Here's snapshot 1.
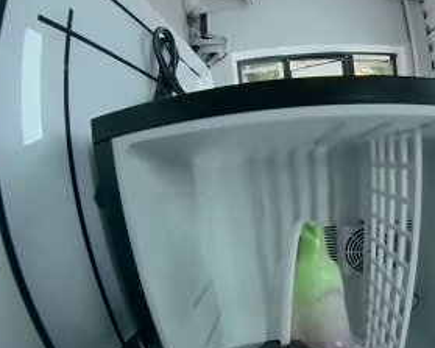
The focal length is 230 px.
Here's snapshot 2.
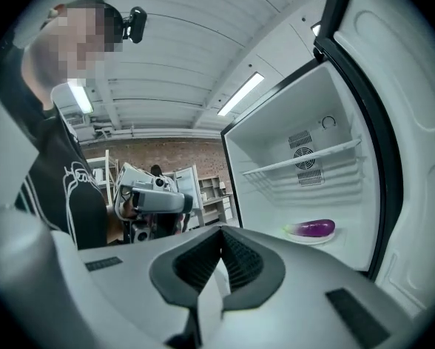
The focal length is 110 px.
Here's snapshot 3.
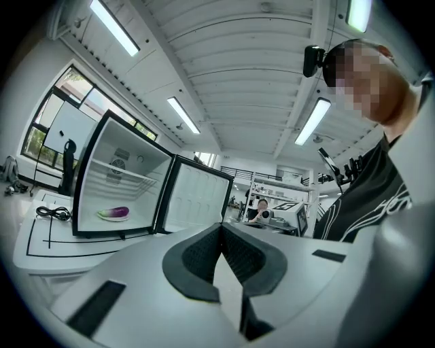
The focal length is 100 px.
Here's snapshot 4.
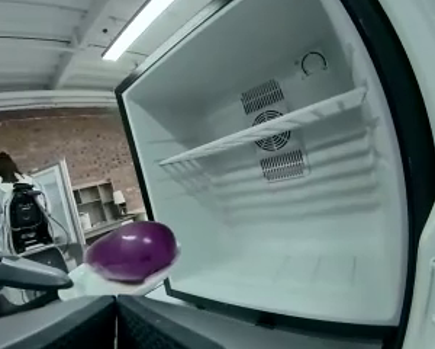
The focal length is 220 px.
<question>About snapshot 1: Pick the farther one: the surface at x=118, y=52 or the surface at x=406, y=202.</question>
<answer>The surface at x=118, y=52</answer>
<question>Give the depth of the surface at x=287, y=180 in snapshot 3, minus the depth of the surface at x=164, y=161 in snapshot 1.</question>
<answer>249.5 centimetres</answer>
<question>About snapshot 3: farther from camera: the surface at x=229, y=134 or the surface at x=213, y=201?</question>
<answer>The surface at x=229, y=134</answer>
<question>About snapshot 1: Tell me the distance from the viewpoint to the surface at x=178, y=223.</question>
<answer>26.8 centimetres</answer>
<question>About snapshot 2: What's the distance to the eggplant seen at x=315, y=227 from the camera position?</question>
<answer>24.6 centimetres</answer>
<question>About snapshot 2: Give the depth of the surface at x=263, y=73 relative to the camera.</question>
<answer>164.3 centimetres</answer>
